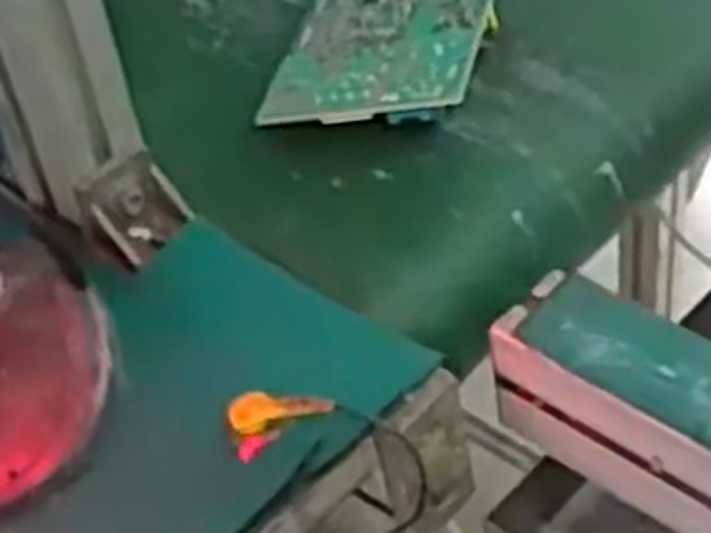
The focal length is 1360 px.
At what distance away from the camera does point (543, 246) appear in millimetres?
618

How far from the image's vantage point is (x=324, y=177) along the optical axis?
2.090ft

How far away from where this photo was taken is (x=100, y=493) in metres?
0.585

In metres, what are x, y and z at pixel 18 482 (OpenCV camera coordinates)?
(-0.119, 0.079, 0.518)

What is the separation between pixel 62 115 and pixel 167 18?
0.527 feet

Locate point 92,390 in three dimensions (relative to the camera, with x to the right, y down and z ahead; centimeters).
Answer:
(-9.7, 4.8, 54.1)

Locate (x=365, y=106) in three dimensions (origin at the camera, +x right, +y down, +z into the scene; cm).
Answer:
(0.6, -7.3, 64.1)

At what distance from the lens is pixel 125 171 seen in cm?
60.6

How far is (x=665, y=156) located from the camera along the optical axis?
66.9 cm

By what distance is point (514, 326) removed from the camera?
514 mm

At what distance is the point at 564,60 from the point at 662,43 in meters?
0.050

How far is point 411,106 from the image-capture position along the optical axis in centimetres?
62.7

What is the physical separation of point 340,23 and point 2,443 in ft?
0.911

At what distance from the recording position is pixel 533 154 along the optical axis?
634 mm

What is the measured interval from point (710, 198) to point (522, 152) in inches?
18.04

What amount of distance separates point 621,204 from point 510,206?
6.7 cm

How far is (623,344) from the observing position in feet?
1.637
